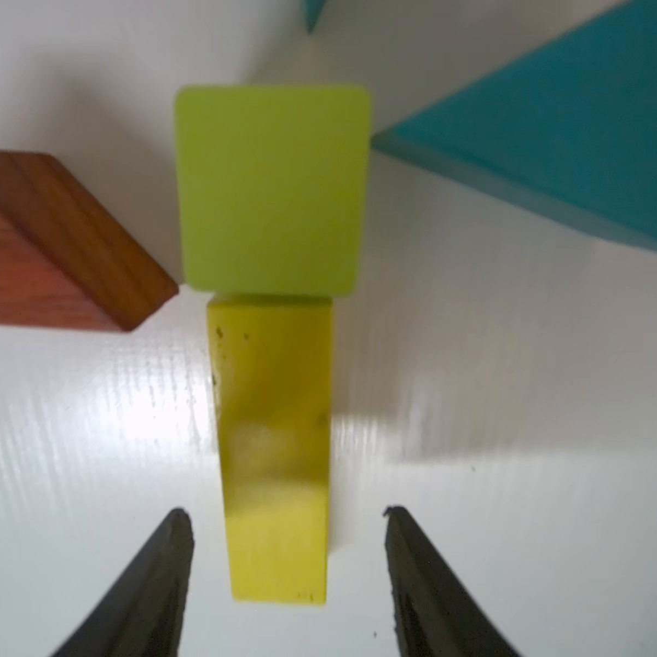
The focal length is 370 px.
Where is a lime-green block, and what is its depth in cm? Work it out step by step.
Position in the image: (273, 147)
Opposite edges: (179, 191), (364, 191)
Size in the image = 364 - 179 = 185 px
True size ≈ 3.1 cm
Depth = focal length · true size / size in the image = 370 · 3.1 / 185 = 6.2 cm
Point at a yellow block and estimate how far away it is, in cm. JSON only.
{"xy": [270, 334], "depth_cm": 8.0}
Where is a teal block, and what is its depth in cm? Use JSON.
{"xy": [576, 133], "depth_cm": 6.2}
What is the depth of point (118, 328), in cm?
7.2
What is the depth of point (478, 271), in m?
0.098
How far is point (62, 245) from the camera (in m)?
0.074
